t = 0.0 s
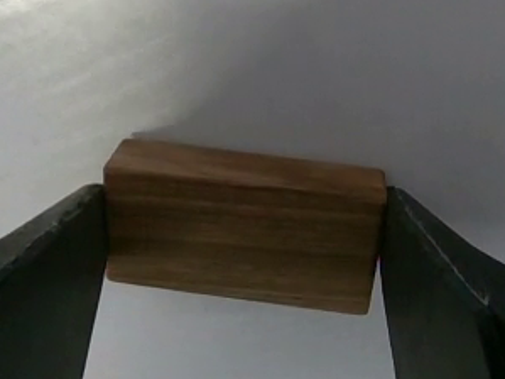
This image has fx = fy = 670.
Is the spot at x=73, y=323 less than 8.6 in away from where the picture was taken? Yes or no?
Yes.
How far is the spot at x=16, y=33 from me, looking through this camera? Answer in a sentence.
From the look of it, the spot at x=16, y=33 is 5.8 in from the camera.
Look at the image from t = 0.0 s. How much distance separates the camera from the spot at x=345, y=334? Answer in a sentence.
Measured from the camera, the spot at x=345, y=334 is 6.7 in away.
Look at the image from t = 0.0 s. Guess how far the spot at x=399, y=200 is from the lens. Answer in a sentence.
The spot at x=399, y=200 appears at a camera distance of 5.3 in.
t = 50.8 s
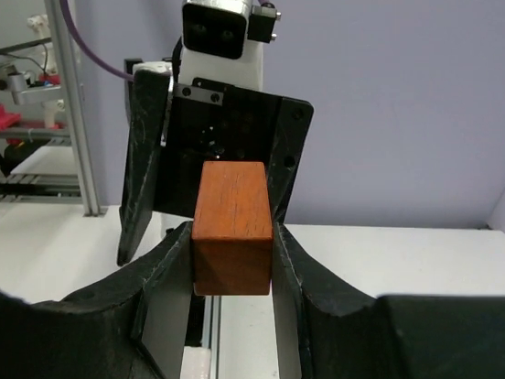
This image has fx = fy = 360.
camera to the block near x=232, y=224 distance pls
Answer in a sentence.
The distance from the camera to the block near x=232, y=224 is 5.4 in.
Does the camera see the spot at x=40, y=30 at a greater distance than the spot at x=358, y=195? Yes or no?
Yes.
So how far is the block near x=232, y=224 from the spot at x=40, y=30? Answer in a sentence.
The segment joining the block near x=232, y=224 and the spot at x=40, y=30 has a length of 57.7 in.
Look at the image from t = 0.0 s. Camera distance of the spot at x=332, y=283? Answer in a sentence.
Seen from the camera, the spot at x=332, y=283 lies at a depth of 5.9 in.
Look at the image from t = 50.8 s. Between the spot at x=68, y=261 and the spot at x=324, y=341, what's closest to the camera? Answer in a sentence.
Of the spot at x=68, y=261 and the spot at x=324, y=341, the shallower in depth is the spot at x=324, y=341.
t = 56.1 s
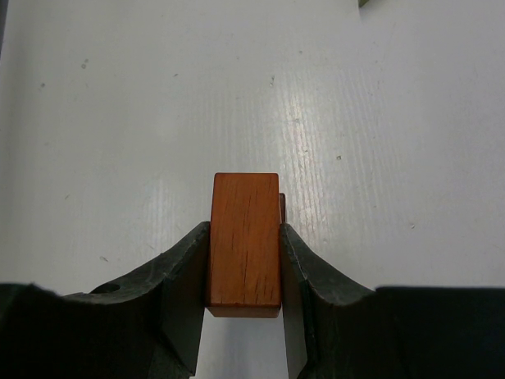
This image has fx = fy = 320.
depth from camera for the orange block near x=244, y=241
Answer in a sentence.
From the viewpoint of this photo, the orange block near x=244, y=241 is 5.2 in away.
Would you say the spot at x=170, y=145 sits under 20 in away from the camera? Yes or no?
Yes.
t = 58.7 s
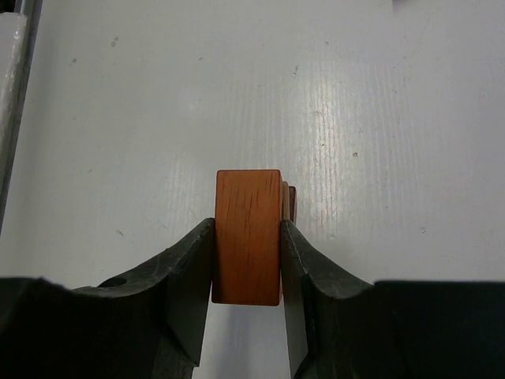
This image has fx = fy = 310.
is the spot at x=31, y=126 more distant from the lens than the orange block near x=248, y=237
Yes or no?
Yes.
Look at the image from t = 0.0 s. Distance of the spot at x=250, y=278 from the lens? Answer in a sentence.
From the lens, the spot at x=250, y=278 is about 5.9 in away.
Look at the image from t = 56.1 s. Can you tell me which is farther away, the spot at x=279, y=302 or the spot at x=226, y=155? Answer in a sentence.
Out of the spot at x=279, y=302 and the spot at x=226, y=155, the one further from the camera is the spot at x=226, y=155.
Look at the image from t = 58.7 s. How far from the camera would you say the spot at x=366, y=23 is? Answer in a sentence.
The spot at x=366, y=23 lies at roughly 8.9 in from the camera.
